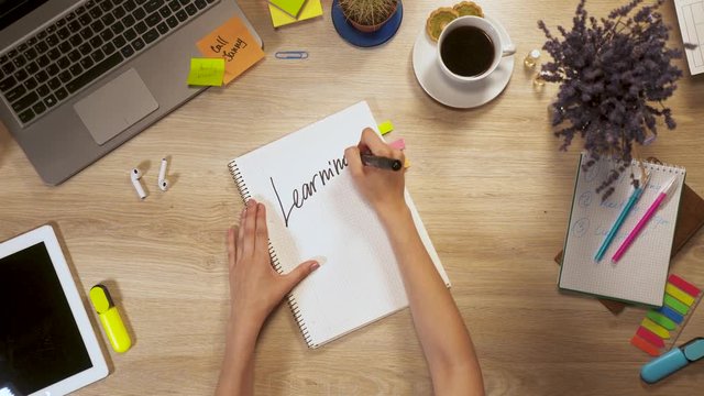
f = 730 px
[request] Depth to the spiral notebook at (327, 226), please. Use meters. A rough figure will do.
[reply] 1.07 m.
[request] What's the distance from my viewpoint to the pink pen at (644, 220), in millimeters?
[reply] 1045 mm.
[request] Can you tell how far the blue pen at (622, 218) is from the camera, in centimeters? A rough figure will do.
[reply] 105 cm.
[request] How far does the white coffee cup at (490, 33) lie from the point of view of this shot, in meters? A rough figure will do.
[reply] 1.01 m.
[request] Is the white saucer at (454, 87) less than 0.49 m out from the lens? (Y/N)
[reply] N.
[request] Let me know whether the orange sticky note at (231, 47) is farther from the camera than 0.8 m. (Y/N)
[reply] Y.
